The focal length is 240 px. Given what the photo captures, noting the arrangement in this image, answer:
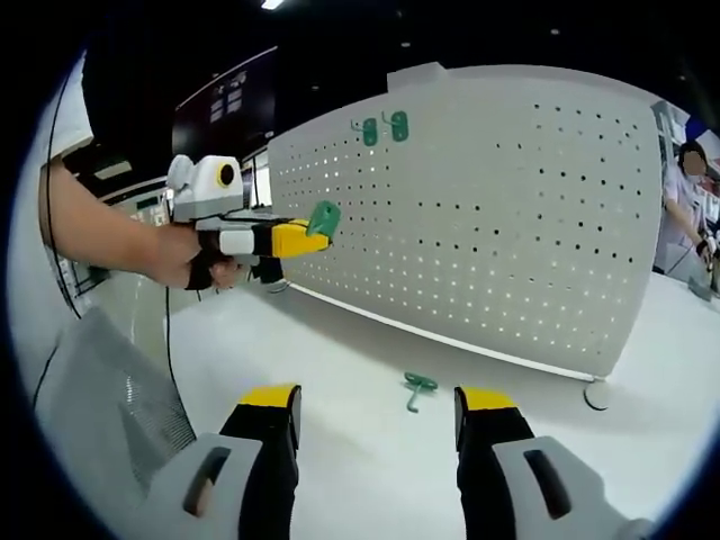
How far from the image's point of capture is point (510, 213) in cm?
23.5

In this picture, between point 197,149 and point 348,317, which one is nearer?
point 348,317

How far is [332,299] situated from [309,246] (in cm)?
31.1

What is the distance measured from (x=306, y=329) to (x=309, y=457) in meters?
0.251

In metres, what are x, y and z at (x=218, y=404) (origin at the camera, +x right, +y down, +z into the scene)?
(-0.206, 0.170, 0.234)

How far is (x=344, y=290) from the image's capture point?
461 millimetres

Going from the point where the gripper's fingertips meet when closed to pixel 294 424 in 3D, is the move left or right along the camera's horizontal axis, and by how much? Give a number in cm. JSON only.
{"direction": "left", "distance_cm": 4.2}

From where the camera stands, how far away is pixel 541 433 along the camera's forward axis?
16.9 centimetres

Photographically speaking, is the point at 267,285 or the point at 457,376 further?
the point at 267,285

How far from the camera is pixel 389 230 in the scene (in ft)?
1.142

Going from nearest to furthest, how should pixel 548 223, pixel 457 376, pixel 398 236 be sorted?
pixel 548 223, pixel 457 376, pixel 398 236

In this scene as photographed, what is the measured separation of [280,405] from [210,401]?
27.3cm

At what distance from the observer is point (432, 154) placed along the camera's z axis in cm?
26.7

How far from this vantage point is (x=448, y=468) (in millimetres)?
162

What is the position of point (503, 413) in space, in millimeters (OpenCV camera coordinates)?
(49, 51, 69)

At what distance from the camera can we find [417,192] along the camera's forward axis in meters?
0.300

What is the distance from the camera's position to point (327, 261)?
1.521ft

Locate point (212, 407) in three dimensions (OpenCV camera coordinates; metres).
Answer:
(-0.214, 0.173, 0.226)

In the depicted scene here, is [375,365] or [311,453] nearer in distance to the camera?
[311,453]

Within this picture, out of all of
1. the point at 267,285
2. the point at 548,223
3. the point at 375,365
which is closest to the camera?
the point at 548,223

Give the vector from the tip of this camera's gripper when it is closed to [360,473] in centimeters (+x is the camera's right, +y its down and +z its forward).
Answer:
(-2.3, 12.9, 4.0)

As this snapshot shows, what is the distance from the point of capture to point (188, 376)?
0.273 m

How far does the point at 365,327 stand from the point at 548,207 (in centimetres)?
33.5

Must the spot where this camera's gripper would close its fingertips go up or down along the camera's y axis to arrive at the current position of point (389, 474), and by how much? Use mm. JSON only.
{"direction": "down", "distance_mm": 128}

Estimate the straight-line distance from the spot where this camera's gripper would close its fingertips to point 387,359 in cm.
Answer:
21.0

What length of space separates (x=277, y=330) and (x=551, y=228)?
45.4cm

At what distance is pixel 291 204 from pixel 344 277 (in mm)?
204
